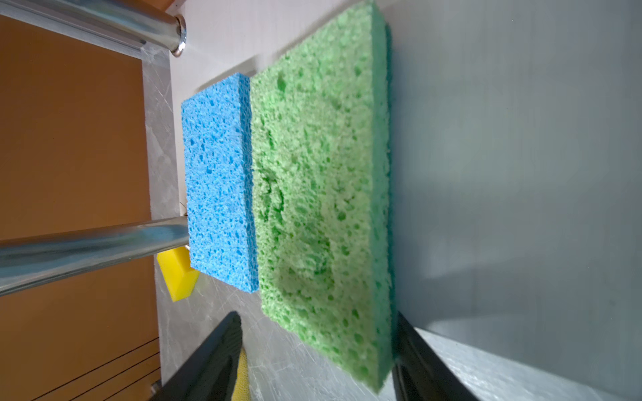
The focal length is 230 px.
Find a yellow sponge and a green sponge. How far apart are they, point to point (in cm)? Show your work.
Yellow sponge: pixel (179, 274), depth ≈ 32.6 cm
Green sponge: pixel (319, 95), depth ≈ 8.7 cm
Difference in the image plane ≈ 24.4 cm
Depth difference = 32.6 - 8.7 = 23.9 cm
Total distance = √(difference in the image plane² + depth difference²) = √(24.4² + 23.9²) = 34.2 cm
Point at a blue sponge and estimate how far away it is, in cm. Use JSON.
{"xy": [217, 113], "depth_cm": 14.1}
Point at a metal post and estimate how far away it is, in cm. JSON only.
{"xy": [103, 243], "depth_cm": 15.5}
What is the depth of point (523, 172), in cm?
6.7
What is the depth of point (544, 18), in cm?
6.3
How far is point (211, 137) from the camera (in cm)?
14.8
